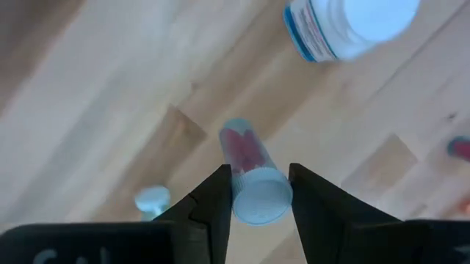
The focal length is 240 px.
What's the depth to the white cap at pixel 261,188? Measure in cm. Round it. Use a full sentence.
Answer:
The depth of the white cap at pixel 261,188 is 9 cm.
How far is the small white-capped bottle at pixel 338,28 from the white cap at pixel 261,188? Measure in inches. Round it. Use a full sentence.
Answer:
In the real scene, the small white-capped bottle at pixel 338,28 and the white cap at pixel 261,188 are separated by 4 in, point to point.
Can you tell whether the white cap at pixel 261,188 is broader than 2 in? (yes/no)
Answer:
no
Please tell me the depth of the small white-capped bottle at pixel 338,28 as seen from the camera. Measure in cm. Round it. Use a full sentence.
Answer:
Along the camera's viewing axis, the small white-capped bottle at pixel 338,28 is 12 cm out.
